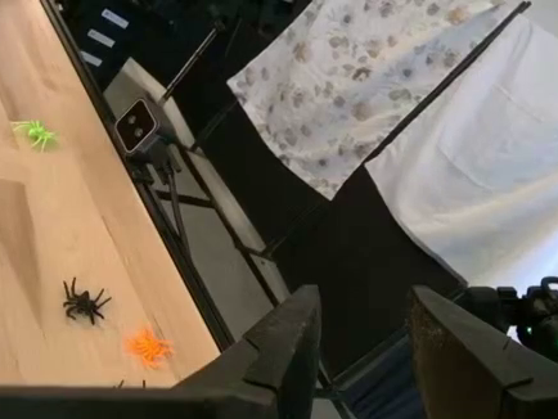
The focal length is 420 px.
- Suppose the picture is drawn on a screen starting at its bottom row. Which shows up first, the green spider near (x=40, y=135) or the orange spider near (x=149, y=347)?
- The orange spider
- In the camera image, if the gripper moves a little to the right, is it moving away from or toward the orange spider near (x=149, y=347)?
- Away from
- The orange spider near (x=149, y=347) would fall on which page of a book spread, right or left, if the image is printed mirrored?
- Right
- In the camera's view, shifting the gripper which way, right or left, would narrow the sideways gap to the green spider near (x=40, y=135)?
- Left
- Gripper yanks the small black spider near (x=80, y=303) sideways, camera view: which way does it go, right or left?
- Right
